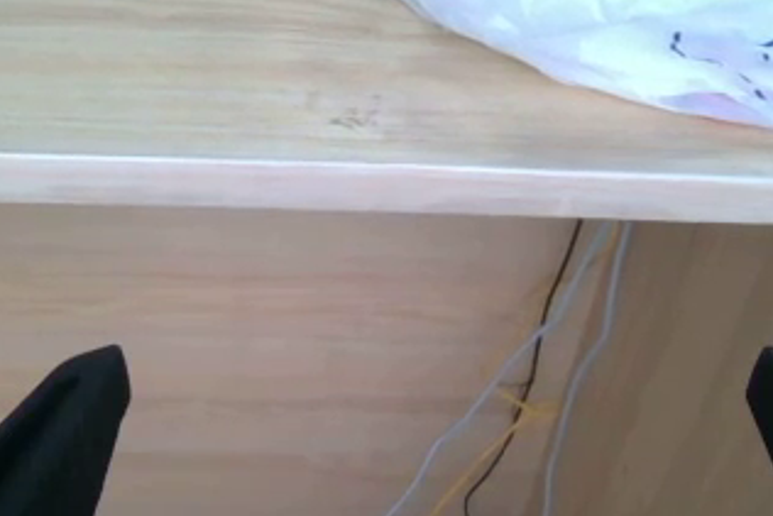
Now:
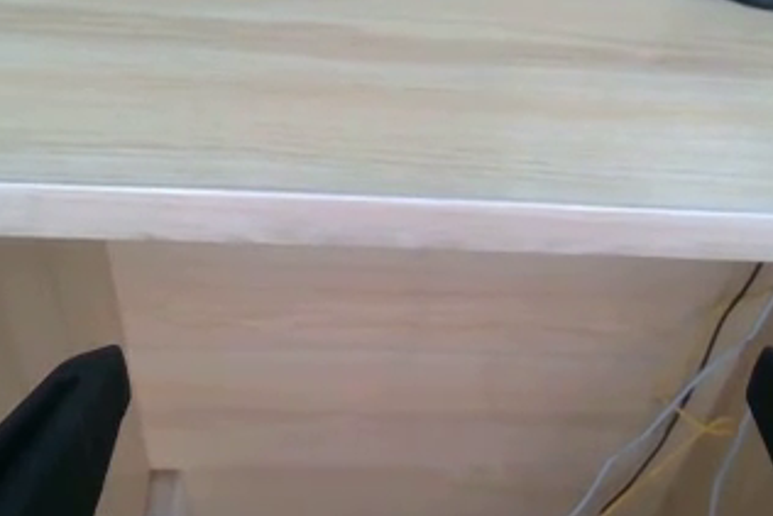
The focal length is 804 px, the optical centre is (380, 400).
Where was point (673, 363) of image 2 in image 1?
[511, 347]
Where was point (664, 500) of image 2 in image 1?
[527, 487]
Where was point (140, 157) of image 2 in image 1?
out of view
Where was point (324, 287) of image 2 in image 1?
[140, 272]
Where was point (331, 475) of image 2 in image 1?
[188, 462]
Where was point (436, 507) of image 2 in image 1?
[301, 494]
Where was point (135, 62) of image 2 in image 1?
out of view
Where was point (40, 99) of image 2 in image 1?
out of view
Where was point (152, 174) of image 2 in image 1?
out of view
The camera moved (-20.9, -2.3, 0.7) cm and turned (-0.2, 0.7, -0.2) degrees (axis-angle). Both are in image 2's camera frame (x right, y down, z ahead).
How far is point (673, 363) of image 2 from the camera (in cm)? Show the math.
In image 1: (511, 347)
Lens distortion: small
With the camera's turn undone = (511, 347) rotated by (0.2, -0.7, 0.2) degrees = (501, 345)
Disparity in x = 501 - 673 = -172 px
Pixels from centre = 501 - 380 = 121 px
Depth = (focal length * move right - pixels from centre * move ahead) / disparity = (804 * (-20.9) - 121 * 0.7) / (-172) = (-16803.6 - 84.7) / (-172) = -16888.3 / (-172) = 98.2 cm
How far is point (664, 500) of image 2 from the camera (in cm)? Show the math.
In image 1: (527, 487)
Lens distortion: small
With the camera's turn undone = (527, 487) rotated by (0.2, -0.7, 0.2) degrees = (517, 484)
Disparity in x = 517 - 664 = -147 px
Pixels from centre = 517 - 380 = 137 px
Depth = (focal length * move right - pixels from centre * move ahead) / disparity = (804 * (-20.9) - 137 * 0.7) / (-147) = (-16803.6 - 95.9) / (-147) = -16899.5 / (-147) = 115.0 cm
